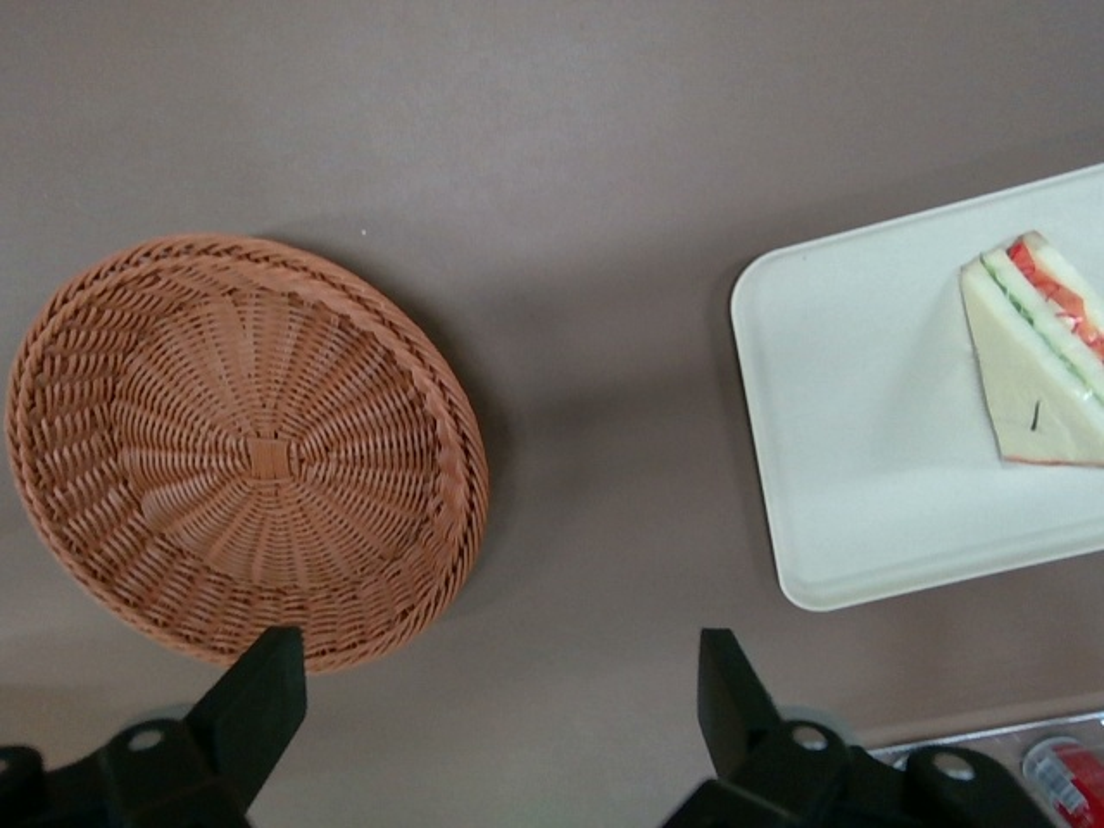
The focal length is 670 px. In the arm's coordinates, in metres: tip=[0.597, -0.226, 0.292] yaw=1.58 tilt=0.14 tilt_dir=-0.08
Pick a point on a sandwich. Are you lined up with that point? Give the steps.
Sandwich: at (1035, 354)
Going straight down, the gripper lands at: (541, 368)
Error right in the image ~ 0.283 m
Error up in the image ~ 0.020 m
Image right, in the arm's axes = (cos(yaw), sin(yaw)) = (cos(1.58), sin(1.58)) = (-0.009, 1.000)
Image up, in the arm's axes = (-sin(yaw), cos(yaw)) = (-1.000, -0.009)
Move = error right * image right + error up * image up = 0.283 * (-0.009, 1.000) + 0.020 * (-1.000, -0.009) = (-0.023, 0.283) m
Goal = tip + move = (0.597, -0.226) + (-0.023, 0.283) = (0.574, 0.057) m
Distance to move = sqrt((-0.023)**2 + 0.283**2) = 0.284 m
Lined up (within 0.02 m)? 0.284 >= 0.02, so no
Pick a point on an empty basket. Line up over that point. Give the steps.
Empty basket: at (244, 449)
Going straight down, the gripper lands at: (541, 368)
Error right in the image ~ -0.198 m
Error up in the image ~ -0.051 m
Image right, in the arm's axes = (cos(yaw), sin(yaw)) = (cos(1.58), sin(1.58)) = (-0.009, 1.000)
Image up, in the arm's axes = (-sin(yaw), cos(yaw)) = (-1.000, -0.009)
Move = error right * image right + error up * image up = -0.198 * (-0.009, 1.000) + (-0.051) * (-1.000, -0.009) = (0.053, -0.198) m
Goal = tip + move = (0.597, -0.226) + (0.053, -0.198) = (0.650, -0.424) m
Distance to move = sqrt(0.053**2 + (-0.198)**2) = 0.205 m
Already lined up (within 0.02 m)? 0.205 >= 0.02, so no
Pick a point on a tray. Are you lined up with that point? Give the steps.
Tray: at (863, 433)
Going straight down, the gripper lands at: (541, 368)
Error right in the image ~ 0.219 m
Error up in the image ~ -0.046 m
Image right, in the arm's axes = (cos(yaw), sin(yaw)) = (cos(1.58), sin(1.58)) = (-0.009, 1.000)
Image up, in the arm's axes = (-sin(yaw), cos(yaw)) = (-1.000, -0.009)
Move = error right * image right + error up * image up = 0.219 * (-0.009, 1.000) + (-0.046) * (-1.000, -0.009) = (0.044, 0.219) m
Goal = tip + move = (0.597, -0.226) + (0.044, 0.219) = (0.641, -0.007) m
Distance to move = sqrt(0.044**2 + 0.219**2) = 0.223 m
Lined up (within 0.02 m)? 0.223 >= 0.02, so no
